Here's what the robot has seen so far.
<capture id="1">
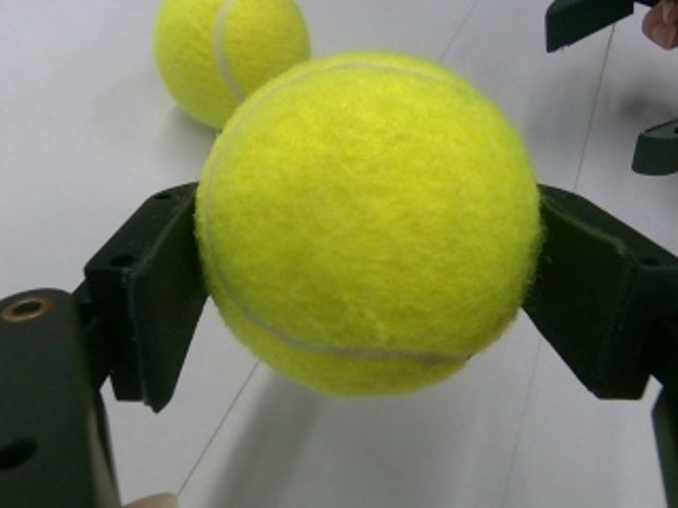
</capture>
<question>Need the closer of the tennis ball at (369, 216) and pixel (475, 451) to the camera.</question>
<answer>The tennis ball at (369, 216).</answer>
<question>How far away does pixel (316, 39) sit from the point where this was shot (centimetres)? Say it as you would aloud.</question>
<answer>Twenty-seven centimetres.</answer>
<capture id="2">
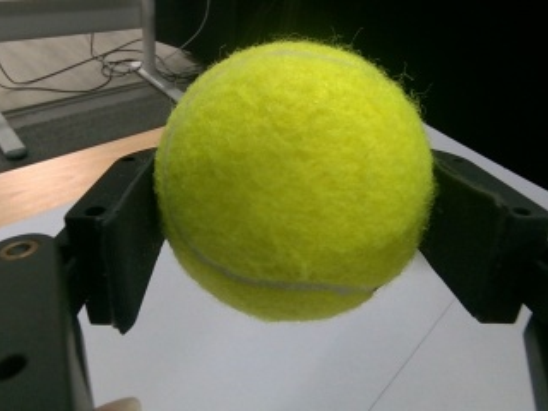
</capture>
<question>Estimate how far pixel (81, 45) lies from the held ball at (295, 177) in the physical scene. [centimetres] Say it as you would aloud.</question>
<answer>Two hundred sixty-four centimetres.</answer>
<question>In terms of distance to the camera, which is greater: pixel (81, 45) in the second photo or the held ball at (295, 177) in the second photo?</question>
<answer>Pixel (81, 45) in the second photo.</answer>
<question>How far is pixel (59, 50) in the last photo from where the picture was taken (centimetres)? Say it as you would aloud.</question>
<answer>Two hundred twelve centimetres.</answer>
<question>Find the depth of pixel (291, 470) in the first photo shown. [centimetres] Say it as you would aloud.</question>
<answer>Fourteen centimetres.</answer>
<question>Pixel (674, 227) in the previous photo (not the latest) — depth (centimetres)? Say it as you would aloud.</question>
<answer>Twenty-three centimetres.</answer>
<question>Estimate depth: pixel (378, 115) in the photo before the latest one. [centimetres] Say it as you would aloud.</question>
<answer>Seven centimetres.</answer>
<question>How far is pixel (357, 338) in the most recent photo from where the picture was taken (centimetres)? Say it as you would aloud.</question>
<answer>Thirty centimetres.</answer>
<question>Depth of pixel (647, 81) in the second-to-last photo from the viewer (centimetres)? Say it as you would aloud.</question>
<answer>Thirty centimetres.</answer>
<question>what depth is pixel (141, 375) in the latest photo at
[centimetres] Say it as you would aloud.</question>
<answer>Twenty-five centimetres.</answer>
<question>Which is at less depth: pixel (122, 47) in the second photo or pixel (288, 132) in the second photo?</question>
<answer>Pixel (288, 132) in the second photo.</answer>
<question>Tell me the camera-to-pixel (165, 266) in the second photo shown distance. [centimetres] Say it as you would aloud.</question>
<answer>Thirty-two centimetres.</answer>
